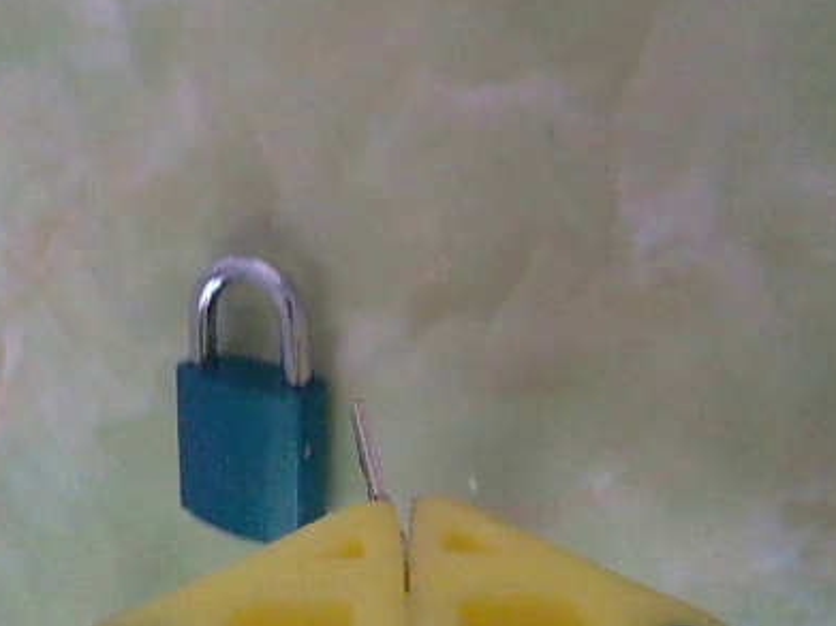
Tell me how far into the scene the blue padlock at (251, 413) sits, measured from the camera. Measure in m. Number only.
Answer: 0.121
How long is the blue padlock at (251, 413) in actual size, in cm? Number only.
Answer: 4.2
